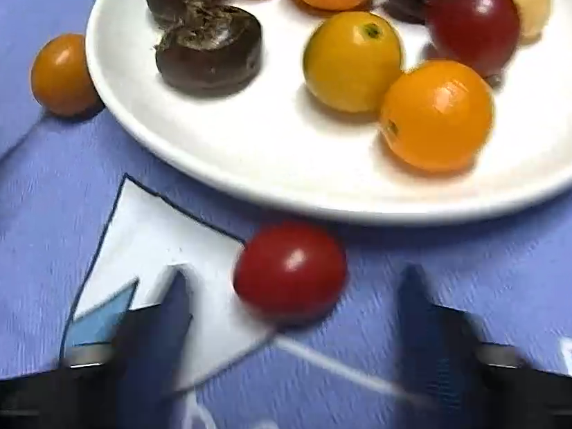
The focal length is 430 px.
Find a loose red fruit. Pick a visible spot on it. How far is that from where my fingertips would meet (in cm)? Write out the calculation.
Where the fingertips would meet: pixel (300, 281), depth: about 12.9 cm
Loose red fruit: pixel (289, 271), depth: about 10.6 cm
Ahead = object depth - fingertip depth = 10.6 - 12.9 = -2.3 cm
Right of the fingertips: about -0.3 cm
Down from the fingertips: about -0.9 cm
Distance = sqrt(ahead^2 + right^2 + down^2) = sqrt((-2.3)^2 + (-0.3)^2 + (-0.9)^2) = 2.5 cm
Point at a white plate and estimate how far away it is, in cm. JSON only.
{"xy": [570, 136], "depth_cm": 13.0}
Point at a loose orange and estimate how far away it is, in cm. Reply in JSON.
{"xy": [64, 75], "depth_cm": 16.0}
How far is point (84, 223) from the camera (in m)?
0.144
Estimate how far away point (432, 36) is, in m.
0.158
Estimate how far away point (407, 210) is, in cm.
10.1
